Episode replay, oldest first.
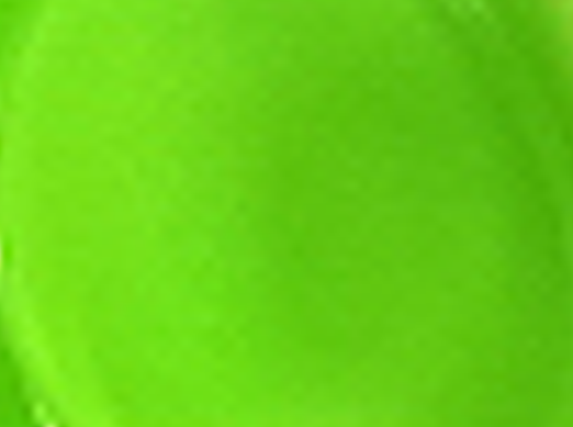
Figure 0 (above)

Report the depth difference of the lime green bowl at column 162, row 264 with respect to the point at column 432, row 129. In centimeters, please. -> By about 2.5 cm.
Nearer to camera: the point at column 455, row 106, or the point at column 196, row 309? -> The closer one is the point at column 455, row 106.
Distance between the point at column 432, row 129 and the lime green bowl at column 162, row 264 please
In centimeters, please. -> Just about 5.5 cm.
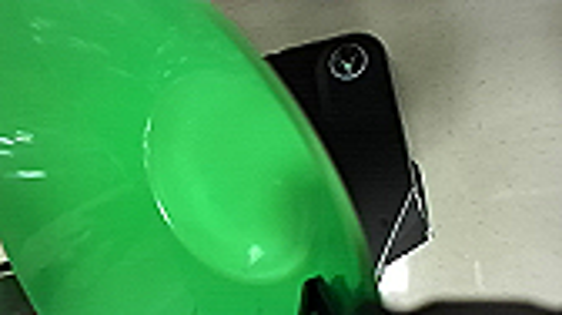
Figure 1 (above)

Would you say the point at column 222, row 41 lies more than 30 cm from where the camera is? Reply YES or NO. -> NO
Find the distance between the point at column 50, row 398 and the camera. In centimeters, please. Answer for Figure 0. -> About 19.2 cm from the camera.
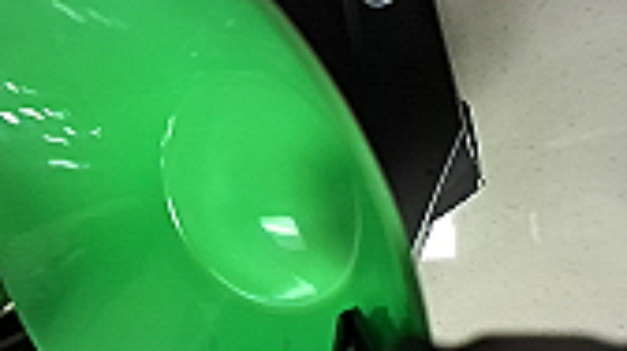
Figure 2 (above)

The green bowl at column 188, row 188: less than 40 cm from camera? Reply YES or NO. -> YES
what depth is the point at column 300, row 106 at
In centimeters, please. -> 13.6 cm or so.
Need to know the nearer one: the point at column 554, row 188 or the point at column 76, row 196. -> That's the point at column 76, row 196.
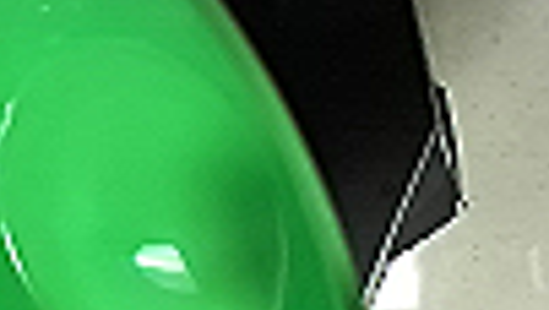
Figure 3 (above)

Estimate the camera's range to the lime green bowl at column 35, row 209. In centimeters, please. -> The depth is 16.2 cm.
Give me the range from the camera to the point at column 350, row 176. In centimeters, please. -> 41.3 cm from the camera.
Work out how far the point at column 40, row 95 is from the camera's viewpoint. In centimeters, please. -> Maybe 15.2 cm.
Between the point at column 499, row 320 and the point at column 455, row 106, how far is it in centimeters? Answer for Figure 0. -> My estimate is 3.3 cm.
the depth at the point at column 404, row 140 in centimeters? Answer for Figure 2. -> 40.8 cm or so.
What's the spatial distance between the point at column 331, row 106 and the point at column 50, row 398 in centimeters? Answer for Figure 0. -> Approximately 7.7 cm.
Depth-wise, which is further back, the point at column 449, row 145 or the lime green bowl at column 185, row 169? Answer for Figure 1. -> That would be the point at column 449, row 145.
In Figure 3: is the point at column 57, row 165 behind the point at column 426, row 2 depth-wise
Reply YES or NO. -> NO
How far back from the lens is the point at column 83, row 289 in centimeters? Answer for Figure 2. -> It's roughly 17.3 cm from the lens.
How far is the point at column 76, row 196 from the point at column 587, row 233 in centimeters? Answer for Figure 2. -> Looks like 77.2 cm.
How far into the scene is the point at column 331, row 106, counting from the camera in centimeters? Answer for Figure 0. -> About 16.3 cm.
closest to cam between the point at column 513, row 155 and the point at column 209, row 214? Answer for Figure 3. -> It's the point at column 209, row 214.
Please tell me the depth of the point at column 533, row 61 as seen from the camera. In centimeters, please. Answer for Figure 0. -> It's about 9.2 cm away.
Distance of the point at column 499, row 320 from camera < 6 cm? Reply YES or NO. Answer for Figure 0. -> NO
